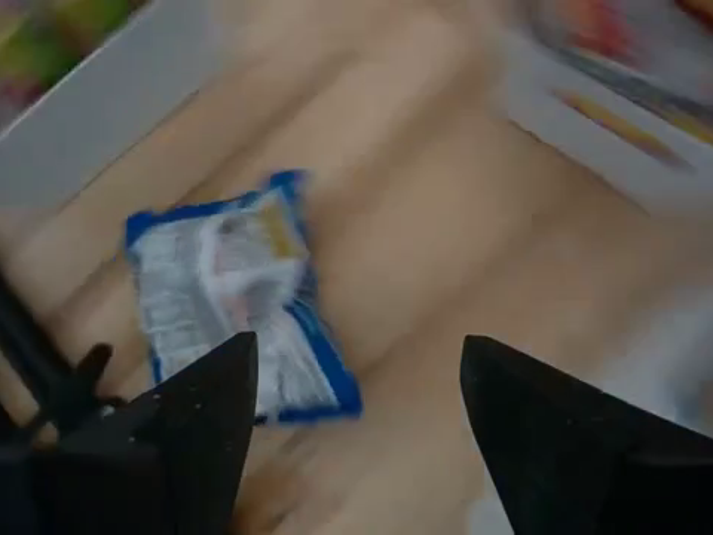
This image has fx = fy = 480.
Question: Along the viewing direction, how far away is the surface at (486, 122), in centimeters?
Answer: It's about 27.2 centimeters away.

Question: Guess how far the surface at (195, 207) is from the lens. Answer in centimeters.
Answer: About 25.3 centimeters from the camera.

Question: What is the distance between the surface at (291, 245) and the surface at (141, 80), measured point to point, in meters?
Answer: Roughly 0.129 meters.

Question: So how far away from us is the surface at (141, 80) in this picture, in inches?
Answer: Estimated at 10.3 inches.

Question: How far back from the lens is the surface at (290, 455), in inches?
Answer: It's about 10.5 inches away.

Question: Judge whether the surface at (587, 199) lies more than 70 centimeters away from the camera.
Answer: no

